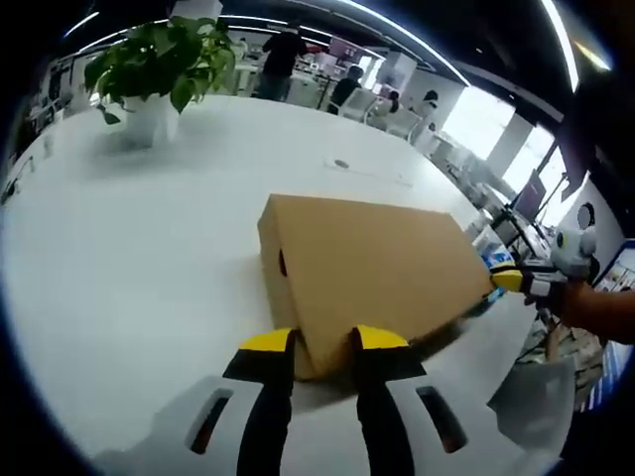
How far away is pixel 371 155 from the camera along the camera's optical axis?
655 mm

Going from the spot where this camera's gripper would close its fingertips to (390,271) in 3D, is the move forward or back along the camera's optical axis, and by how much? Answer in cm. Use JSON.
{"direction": "forward", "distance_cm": 3.6}

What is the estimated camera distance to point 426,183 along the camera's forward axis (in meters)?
0.673

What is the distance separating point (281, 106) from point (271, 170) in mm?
579

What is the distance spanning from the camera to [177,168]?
0.299 m

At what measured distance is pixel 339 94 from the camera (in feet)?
7.127

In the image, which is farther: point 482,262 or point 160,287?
point 482,262

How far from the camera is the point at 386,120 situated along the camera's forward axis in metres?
2.680

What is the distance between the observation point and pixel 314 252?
14.6 centimetres

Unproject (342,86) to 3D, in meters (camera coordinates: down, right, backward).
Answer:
(-1.859, 0.217, -2.121)

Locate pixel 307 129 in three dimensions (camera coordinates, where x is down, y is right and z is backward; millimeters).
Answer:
(-355, -61, -631)

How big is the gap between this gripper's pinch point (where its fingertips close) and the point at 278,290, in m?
0.038

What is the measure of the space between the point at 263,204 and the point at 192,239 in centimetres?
12.3

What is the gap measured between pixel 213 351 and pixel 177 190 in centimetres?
24.8

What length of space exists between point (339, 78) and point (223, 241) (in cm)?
331.9

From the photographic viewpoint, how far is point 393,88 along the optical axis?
298.0cm

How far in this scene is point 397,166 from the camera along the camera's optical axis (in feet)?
2.227

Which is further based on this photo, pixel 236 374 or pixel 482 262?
pixel 482 262

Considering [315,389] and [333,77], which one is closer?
[315,389]

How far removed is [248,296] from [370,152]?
2.083 ft

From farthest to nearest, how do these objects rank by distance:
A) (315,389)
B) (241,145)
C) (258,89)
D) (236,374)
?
1. (258,89)
2. (241,145)
3. (315,389)
4. (236,374)

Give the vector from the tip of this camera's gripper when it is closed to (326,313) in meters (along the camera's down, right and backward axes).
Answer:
(-0.004, 0.004, 0.004)

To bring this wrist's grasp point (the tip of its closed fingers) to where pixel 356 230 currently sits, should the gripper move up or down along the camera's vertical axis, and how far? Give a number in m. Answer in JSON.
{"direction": "up", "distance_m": 0.055}

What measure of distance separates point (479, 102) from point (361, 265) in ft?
19.571

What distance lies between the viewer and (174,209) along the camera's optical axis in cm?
24.0

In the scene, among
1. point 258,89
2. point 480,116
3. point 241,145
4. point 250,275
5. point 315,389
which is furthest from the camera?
point 480,116

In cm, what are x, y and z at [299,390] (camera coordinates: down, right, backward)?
(14.3, -2.4, -15.6)
